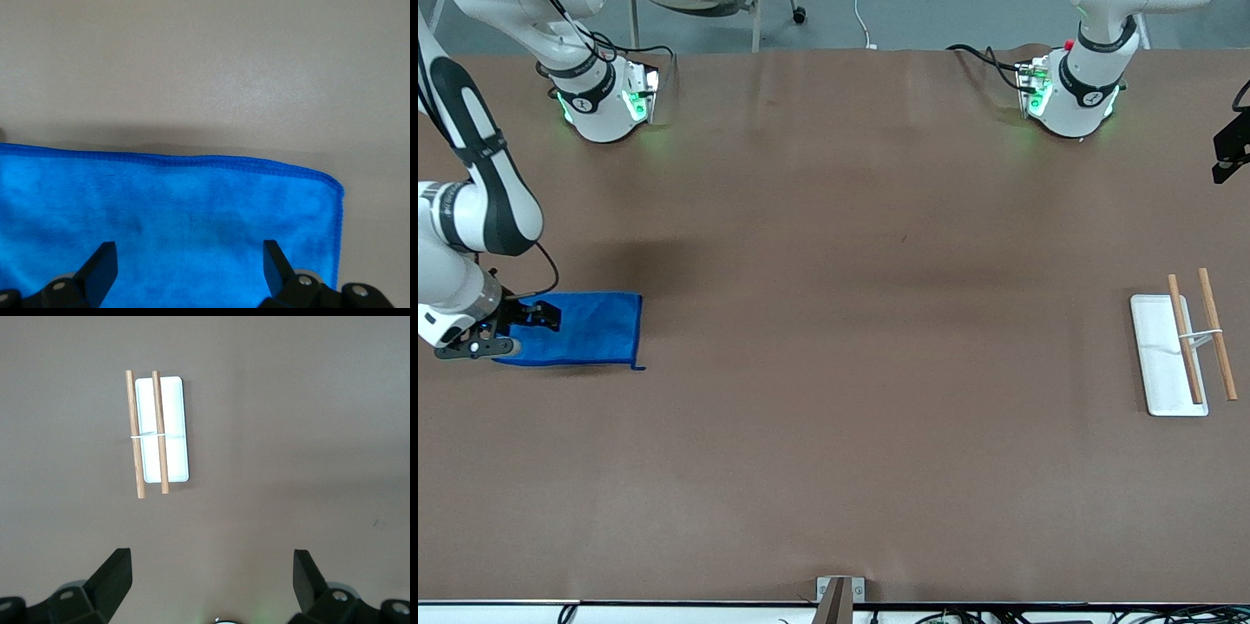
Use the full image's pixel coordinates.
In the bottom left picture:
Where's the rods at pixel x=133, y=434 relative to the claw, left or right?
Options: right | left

left

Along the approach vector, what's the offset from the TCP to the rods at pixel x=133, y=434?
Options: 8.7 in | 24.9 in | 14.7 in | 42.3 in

14.7 in

